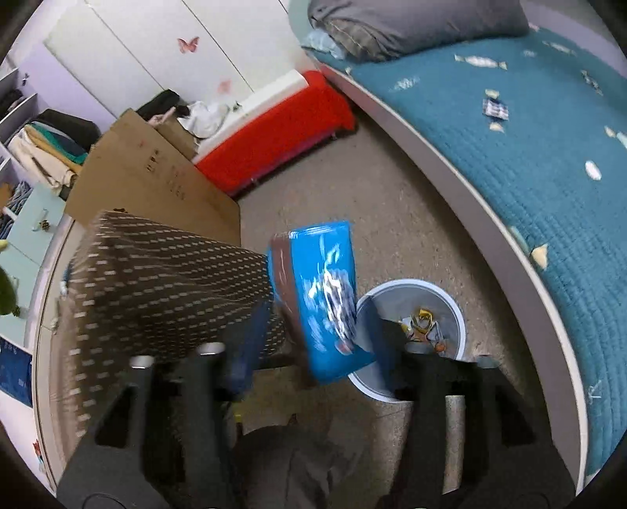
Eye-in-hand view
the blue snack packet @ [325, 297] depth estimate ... 11.0cm
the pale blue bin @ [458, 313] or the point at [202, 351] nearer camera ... The point at [202, 351]
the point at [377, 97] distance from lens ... 56.8cm
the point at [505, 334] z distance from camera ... 48.4cm
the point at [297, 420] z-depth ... 64.6cm
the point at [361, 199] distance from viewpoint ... 94.9cm
